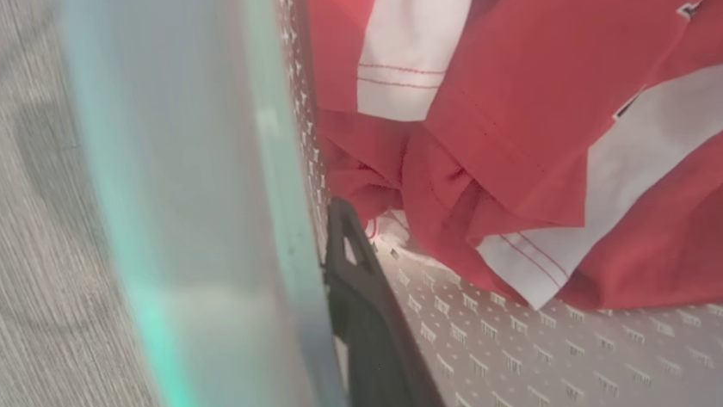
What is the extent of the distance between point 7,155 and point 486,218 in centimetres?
20.8

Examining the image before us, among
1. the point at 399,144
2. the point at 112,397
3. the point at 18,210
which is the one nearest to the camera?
the point at 399,144

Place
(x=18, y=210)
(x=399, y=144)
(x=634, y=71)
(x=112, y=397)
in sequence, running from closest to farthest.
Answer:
(x=634, y=71) < (x=399, y=144) < (x=18, y=210) < (x=112, y=397)

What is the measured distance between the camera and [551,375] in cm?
15.1

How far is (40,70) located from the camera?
0.549 feet

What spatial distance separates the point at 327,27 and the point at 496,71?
2.36 inches

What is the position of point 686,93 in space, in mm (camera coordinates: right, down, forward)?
(107, -36, 142)

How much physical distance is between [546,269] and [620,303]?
0.030 m

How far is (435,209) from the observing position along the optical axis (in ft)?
0.543

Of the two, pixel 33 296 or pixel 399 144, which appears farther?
pixel 33 296

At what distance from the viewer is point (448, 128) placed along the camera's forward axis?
6.04 inches

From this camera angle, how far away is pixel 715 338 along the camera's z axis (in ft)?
0.518

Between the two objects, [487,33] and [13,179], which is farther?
[13,179]

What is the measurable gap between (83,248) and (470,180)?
0.183m

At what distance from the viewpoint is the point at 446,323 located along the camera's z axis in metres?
0.168

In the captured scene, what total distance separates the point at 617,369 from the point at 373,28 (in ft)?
0.460

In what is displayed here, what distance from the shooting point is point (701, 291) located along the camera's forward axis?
6.83 inches

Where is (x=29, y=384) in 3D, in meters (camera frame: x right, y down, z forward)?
(-0.176, 0.097, 0.218)

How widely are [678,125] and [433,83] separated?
0.282 feet

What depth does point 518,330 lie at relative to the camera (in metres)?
0.165

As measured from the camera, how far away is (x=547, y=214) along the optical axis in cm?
16.2

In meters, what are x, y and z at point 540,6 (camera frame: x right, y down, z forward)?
(0.059, -0.065, 0.138)

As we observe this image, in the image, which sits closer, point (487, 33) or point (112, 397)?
point (487, 33)
